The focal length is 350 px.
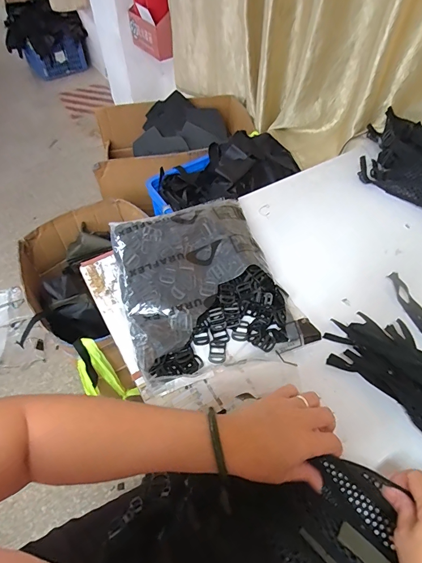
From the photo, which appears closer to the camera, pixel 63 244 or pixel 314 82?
pixel 314 82

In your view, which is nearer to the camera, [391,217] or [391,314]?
[391,314]

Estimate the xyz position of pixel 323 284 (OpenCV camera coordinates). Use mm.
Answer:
(203, 5, 632)

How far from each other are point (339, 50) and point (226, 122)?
56.4cm

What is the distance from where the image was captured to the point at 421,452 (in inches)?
17.68

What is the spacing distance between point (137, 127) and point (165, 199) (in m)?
0.600

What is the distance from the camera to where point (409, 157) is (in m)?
0.749

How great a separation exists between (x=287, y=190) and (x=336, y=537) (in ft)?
2.041

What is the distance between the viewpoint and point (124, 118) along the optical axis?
4.685 ft

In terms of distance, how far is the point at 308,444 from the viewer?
0.354 m

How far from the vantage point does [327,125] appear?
1087 mm

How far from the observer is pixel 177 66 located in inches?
60.36

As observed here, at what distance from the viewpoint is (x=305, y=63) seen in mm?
957

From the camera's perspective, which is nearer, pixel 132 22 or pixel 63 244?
pixel 63 244

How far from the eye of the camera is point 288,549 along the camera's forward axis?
36.7 cm

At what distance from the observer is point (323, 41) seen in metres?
0.915

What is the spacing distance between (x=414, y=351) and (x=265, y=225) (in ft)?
1.175

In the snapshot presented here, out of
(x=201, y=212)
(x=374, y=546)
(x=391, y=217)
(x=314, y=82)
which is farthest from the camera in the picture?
(x=314, y=82)

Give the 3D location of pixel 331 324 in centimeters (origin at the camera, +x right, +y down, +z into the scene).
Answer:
(19.7, 7.0, 57.1)

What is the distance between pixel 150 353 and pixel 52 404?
0.205m

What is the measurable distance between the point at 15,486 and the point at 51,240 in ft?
3.095

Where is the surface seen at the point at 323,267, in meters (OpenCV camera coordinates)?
(0.211, -0.027, 0.658)

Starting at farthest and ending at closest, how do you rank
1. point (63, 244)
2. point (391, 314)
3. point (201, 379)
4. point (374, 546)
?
point (63, 244) → point (391, 314) → point (201, 379) → point (374, 546)
